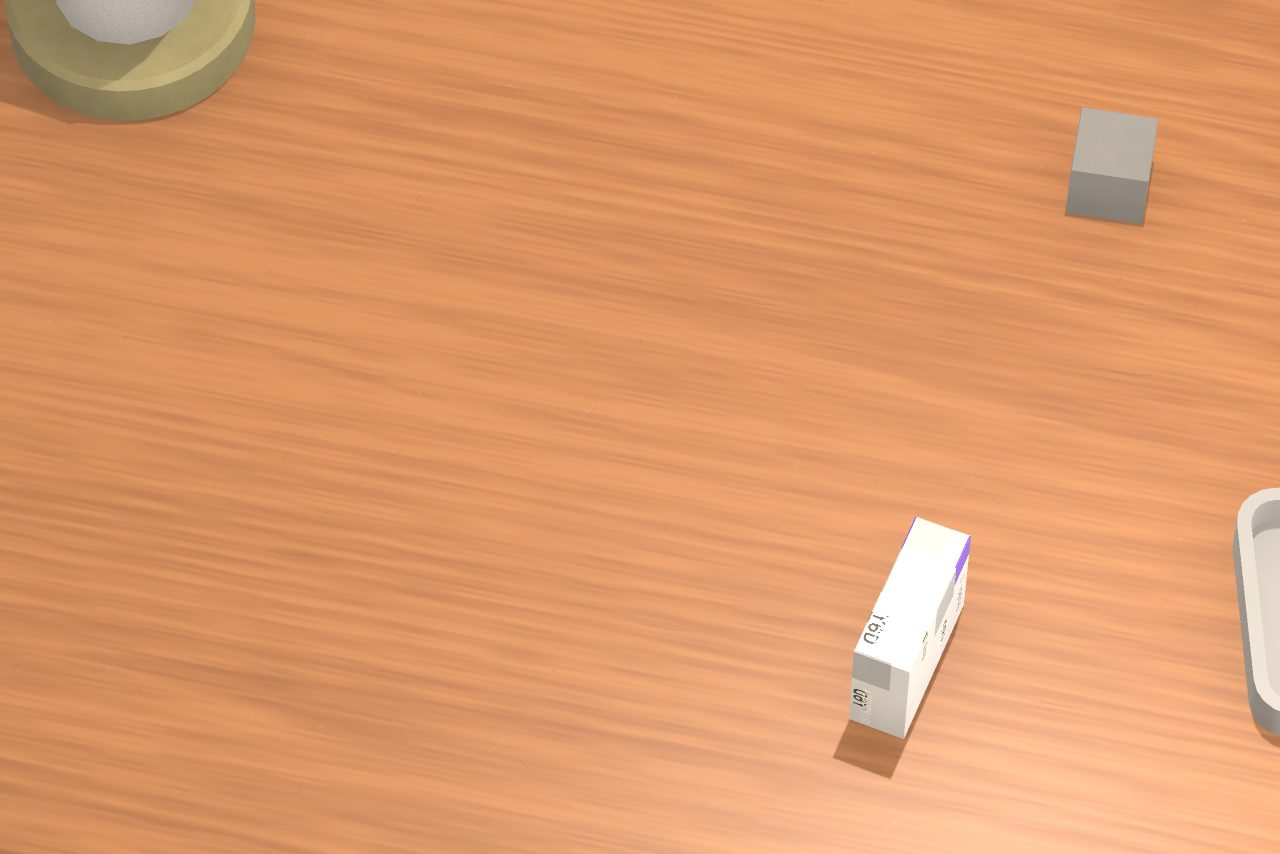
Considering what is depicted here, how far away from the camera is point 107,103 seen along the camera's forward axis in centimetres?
264.3

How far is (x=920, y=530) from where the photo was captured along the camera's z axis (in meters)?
2.447

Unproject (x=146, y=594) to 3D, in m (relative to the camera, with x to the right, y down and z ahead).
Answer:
(-0.247, 0.084, 2.510)

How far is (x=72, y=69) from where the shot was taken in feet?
8.645

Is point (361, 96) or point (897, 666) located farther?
point (361, 96)

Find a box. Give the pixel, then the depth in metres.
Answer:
(909, 627), 2.418 metres

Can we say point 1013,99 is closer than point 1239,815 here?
No

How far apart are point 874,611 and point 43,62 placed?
55.6cm

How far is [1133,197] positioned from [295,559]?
1.559ft

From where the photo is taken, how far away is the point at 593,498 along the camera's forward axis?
8.327 feet

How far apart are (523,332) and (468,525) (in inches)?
4.66

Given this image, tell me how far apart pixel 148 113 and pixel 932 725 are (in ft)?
1.780

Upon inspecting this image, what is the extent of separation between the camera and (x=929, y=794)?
2450 mm

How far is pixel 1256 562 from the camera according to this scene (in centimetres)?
251.4

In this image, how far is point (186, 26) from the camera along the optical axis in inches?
104.30

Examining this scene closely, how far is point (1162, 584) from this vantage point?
2511 millimetres

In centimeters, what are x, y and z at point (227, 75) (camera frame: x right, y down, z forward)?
(-21.9, -18.7, 266.6)
